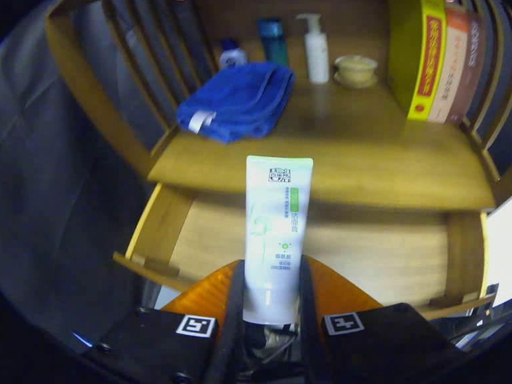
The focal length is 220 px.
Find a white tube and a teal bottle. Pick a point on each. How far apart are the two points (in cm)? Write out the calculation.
White tube: pixel (277, 229), depth: about 11.6 cm
Teal bottle: pixel (273, 40), depth: about 42.1 cm
Difference across the image: about 40.8 cm
Depth difference = 42.1 - 11.6 = 30.5 cm
Straight-line distance = sqrt(difference across the image^2 + depth difference^2) = sqrt(40.8^2 + 30.5^2) = 50.9 cm
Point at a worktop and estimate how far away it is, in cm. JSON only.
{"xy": [359, 155], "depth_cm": 34.2}
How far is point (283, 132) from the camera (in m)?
0.41
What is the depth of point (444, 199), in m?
0.26
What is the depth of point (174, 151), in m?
0.42
